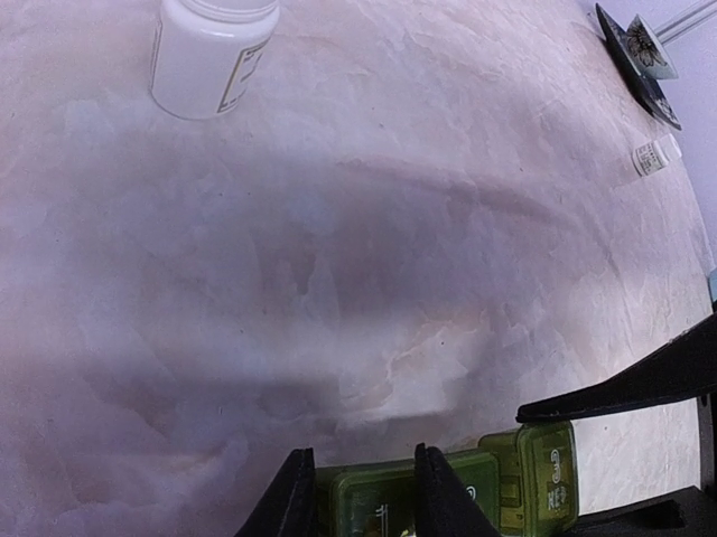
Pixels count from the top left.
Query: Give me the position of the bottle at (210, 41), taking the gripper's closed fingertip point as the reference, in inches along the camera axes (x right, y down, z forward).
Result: (-1.5, -4.2, -0.4)
